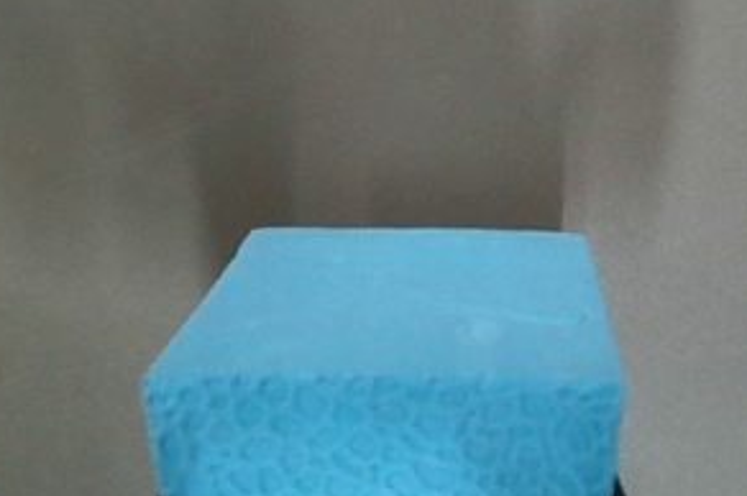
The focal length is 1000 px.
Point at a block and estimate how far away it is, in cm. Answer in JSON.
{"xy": [385, 407], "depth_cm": 11.8}
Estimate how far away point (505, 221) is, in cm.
19.4
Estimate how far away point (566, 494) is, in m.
0.121
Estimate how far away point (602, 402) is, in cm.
11.9
